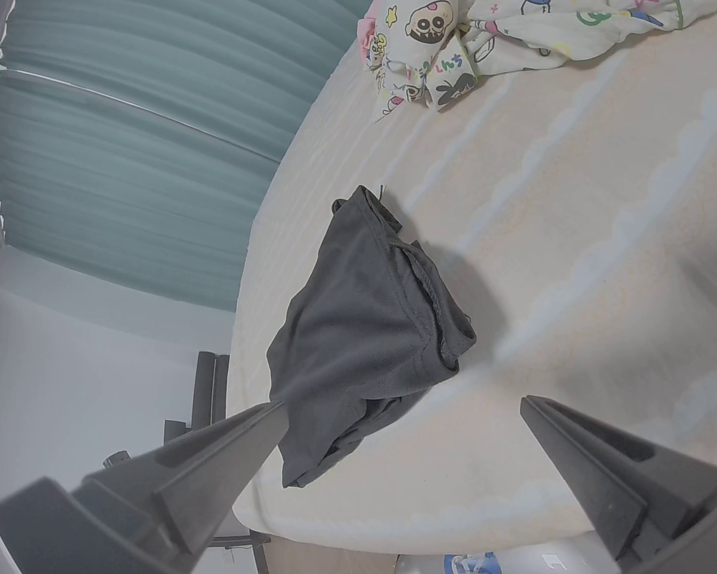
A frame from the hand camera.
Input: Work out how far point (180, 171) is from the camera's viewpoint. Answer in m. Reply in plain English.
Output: The z-distance from the camera to point (180, 171) is 1.47m.
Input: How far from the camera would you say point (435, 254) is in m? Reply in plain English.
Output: The distance from the camera to point (435, 254) is 0.19m.
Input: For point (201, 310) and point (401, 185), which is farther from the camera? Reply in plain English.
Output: Measured from the camera, the farther of point (201, 310) and point (401, 185) is point (201, 310).
